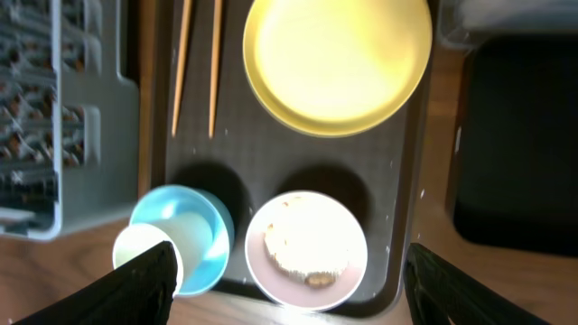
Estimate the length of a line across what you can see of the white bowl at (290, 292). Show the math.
True span ≈ 12.1 cm
Edges: (247, 236), (365, 264)
Span in the image = √((365 − 247)² + (264 − 236)²) = 121 px
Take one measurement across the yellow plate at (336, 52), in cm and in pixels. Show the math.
True span ≈ 17.8 cm
Edges: (246, 68), (424, 68)
Span in the image = 424 − 246 = 178 px
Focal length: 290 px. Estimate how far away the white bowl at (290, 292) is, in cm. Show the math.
Depth = focal length × true span ÷ span in the image = 290 × 12.1 ÷ 121 = 29.0 cm
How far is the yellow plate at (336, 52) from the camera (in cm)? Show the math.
Depth = focal length × true span ÷ span in the image = 290 × 17.8 ÷ 178 = 29.0 cm
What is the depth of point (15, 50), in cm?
37.9
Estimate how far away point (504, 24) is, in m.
0.271
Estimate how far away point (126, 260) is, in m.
0.278
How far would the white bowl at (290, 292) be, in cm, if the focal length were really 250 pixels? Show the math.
Depth = focal length × true span ÷ span in the image = 250 × 12.1 ÷ 121 = 25.0 cm
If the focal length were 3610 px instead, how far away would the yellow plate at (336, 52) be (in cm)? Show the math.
Depth = focal length × true span ÷ span in the image = 3610 × 17.8 ÷ 178 = 361.0 cm
